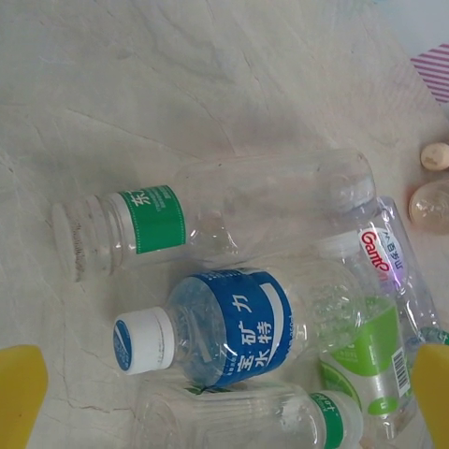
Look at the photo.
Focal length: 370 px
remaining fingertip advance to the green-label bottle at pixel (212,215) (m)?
about 0.108 metres
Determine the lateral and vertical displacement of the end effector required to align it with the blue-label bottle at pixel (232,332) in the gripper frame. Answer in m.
right: 0.003 metres; down: 0.055 metres
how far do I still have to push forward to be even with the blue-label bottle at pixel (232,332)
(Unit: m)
about 0.073 metres
